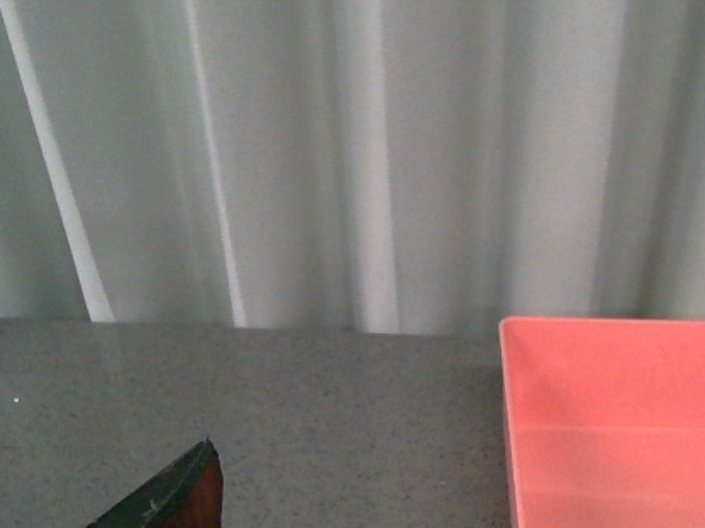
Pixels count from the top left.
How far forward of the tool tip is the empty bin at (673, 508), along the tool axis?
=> The empty bin at (673, 508): 26.9 cm.
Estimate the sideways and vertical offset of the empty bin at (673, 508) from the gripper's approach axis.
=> It's 16.1 cm to the right and 29.3 cm down in the gripper's frame.
